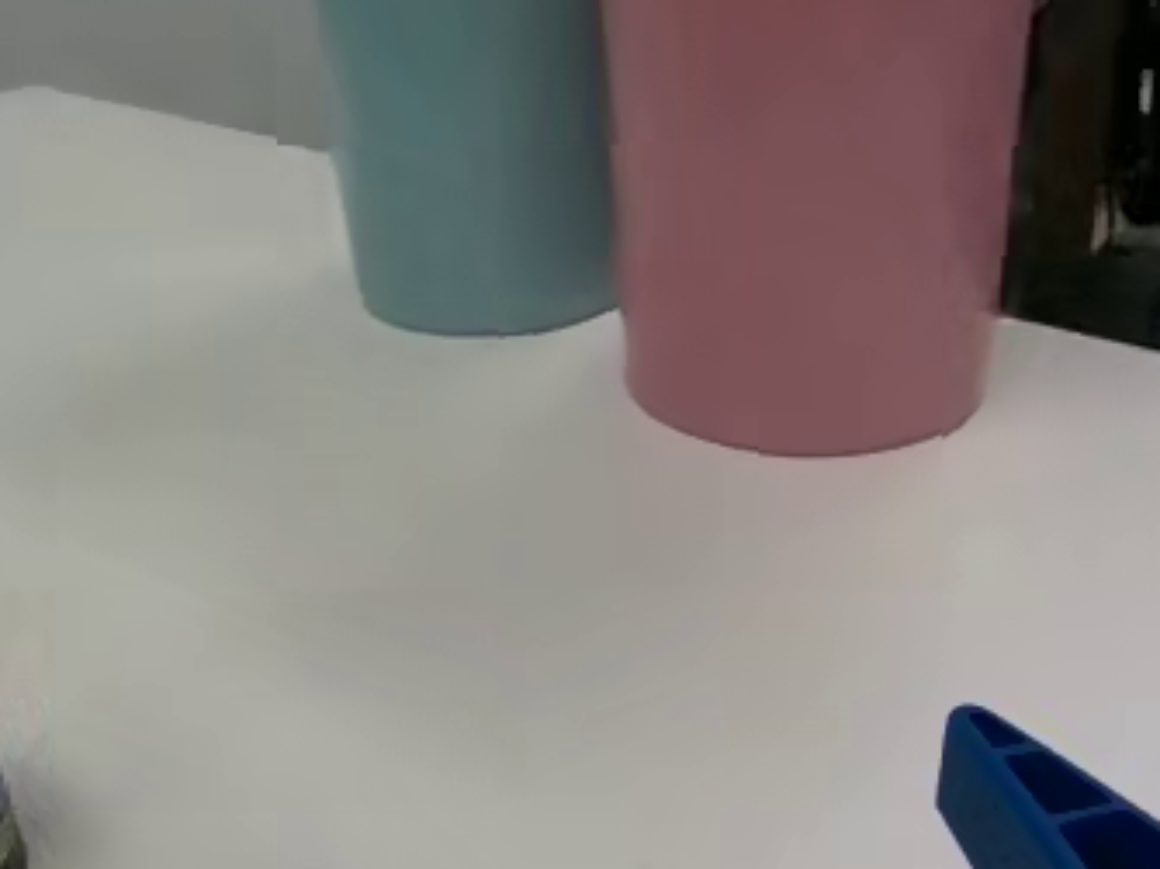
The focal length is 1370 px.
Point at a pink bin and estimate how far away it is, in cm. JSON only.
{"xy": [815, 70], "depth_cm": 44.7}
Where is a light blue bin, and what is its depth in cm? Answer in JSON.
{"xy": [458, 1], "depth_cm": 56.7}
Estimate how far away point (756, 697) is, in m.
0.40
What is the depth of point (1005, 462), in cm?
50.2
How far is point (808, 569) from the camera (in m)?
0.45
